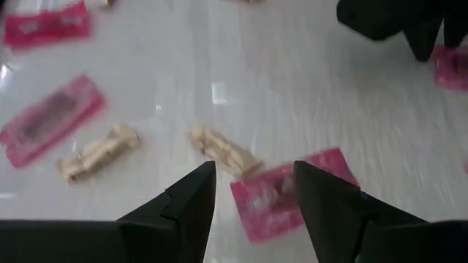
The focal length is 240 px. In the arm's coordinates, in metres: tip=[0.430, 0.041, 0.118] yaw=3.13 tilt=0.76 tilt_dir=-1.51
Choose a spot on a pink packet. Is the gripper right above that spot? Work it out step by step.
Pink packet: at (51, 119)
Going straight down, the gripper lands at: (256, 205)
Error right in the image ≈ -0.220 m
Error up in the image ≈ 0.091 m
Image right, in the arm's axes = (cos(yaw), sin(yaw)) = (cos(3.13), sin(3.13)) = (-1.000, 0.012)
Image up, in the arm's axes = (-sin(yaw), cos(yaw)) = (-0.012, -1.000)
Move = error right × image right + error up × image up = -0.220 × (-1.000, 0.012) + 0.091 × (-0.012, -1.000) = (0.219, -0.094) m
Goal = tip + move = (0.430, 0.041) + (0.219, -0.094) = (0.649, -0.053) m
Distance to move = √(0.219² + (-0.094)²) = 0.238 m
Lined up (within 0.02 m)? 0.238 ≥ 0.02, so no
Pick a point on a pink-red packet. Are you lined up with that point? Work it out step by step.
Pink-red packet: at (267, 204)
Going straight down, the gripper lands at: (256, 205)
Error right in the image ≈ 0.010 m
Error up in the image ≈ 0.001 m
Image right, in the arm's axes = (cos(yaw), sin(yaw)) = (cos(3.13), sin(3.13)) = (-1.000, 0.012)
Image up, in the arm's axes = (-sin(yaw), cos(yaw)) = (-0.012, -1.000)
Move = error right × image right + error up × image up = 0.010 × (-1.000, 0.012) + 0.001 × (-0.012, -1.000) = (-0.010, -0.001) m
Goal = tip + move = (0.430, 0.041) + (-0.010, -0.001) = (0.420, 0.040) m
Distance to move = √((-0.010)² + (-0.001)²) = 0.010 m
Lined up (within 0.02 m)? 0.010 < 0.02, so yes
